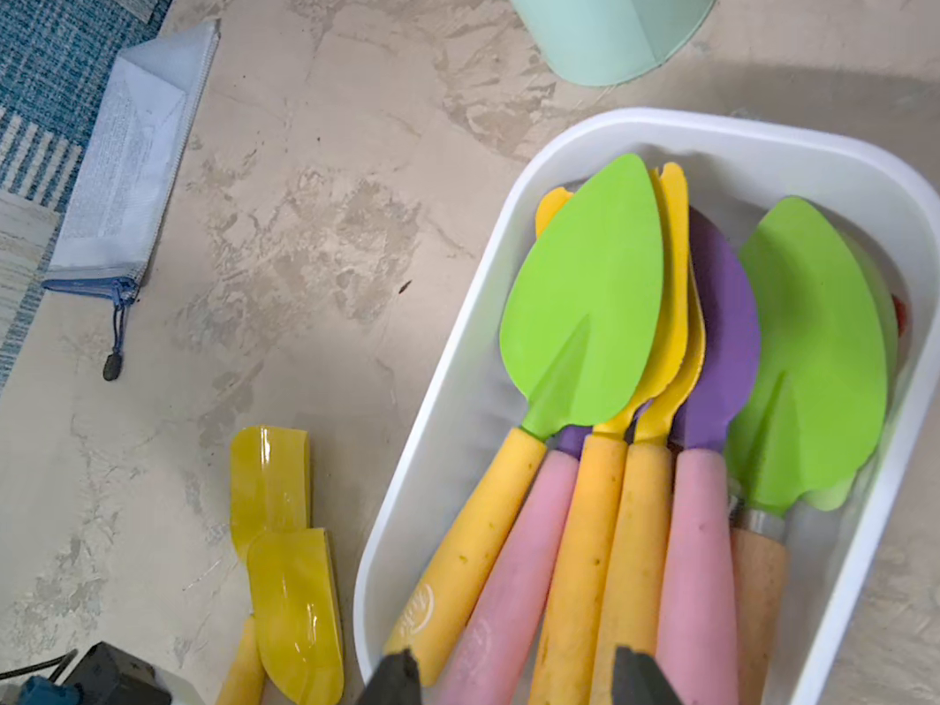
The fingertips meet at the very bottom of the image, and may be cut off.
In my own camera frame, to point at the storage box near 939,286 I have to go up.
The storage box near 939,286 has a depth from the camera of 0.176 m.
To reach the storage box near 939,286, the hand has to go right.
